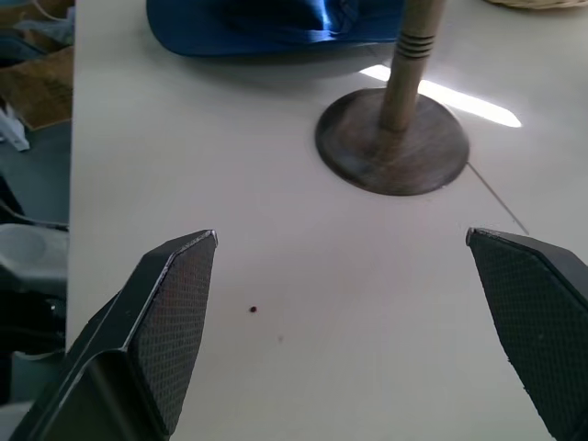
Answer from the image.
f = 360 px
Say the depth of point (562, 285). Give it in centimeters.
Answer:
6.7 cm
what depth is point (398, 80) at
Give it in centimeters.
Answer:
30.3 cm
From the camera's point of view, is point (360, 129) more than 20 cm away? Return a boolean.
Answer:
true
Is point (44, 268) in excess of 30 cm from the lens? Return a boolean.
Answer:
true
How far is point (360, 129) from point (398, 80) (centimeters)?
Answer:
6.3 cm
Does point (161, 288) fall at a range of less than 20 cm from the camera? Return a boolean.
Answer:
true
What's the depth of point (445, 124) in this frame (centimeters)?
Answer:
36.0 cm
